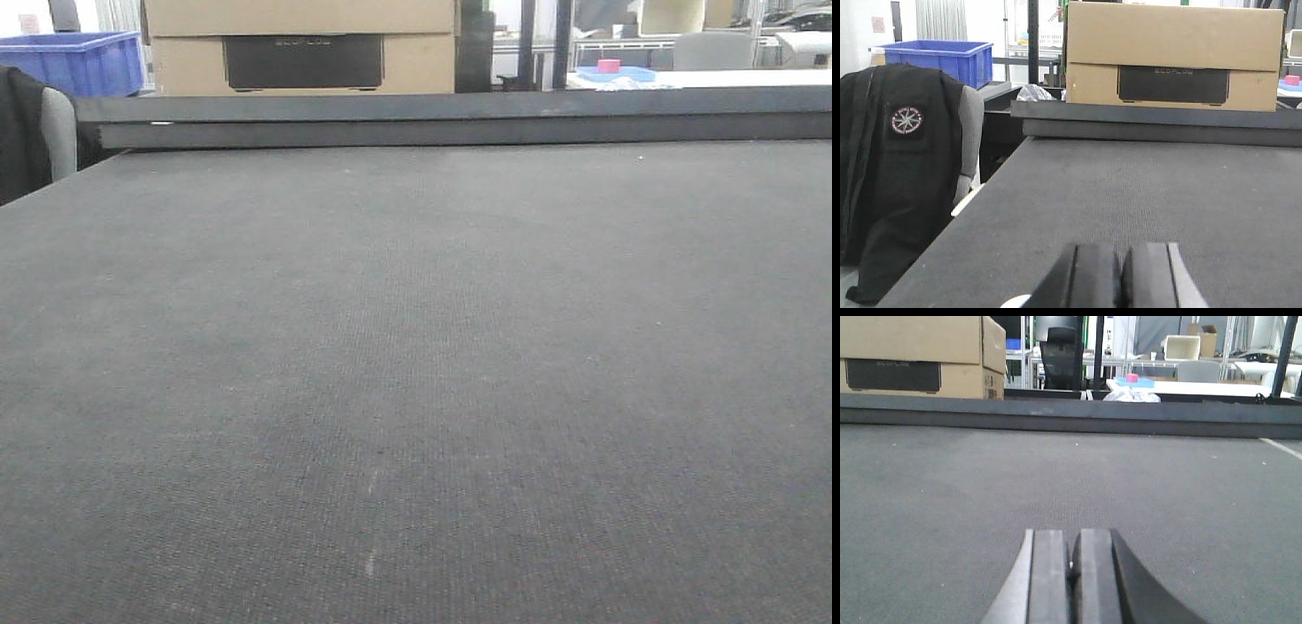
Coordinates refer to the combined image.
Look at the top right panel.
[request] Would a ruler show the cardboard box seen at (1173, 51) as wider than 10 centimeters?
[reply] yes
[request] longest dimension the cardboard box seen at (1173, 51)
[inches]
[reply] about 18.5 inches
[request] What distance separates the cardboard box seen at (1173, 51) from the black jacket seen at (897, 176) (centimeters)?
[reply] about 70.3 centimeters
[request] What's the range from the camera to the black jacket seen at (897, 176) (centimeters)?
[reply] about 104.5 centimeters
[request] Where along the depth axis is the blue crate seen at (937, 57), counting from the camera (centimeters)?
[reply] about 150.4 centimeters
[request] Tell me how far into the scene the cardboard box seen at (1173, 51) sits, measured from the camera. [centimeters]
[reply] about 95.0 centimeters
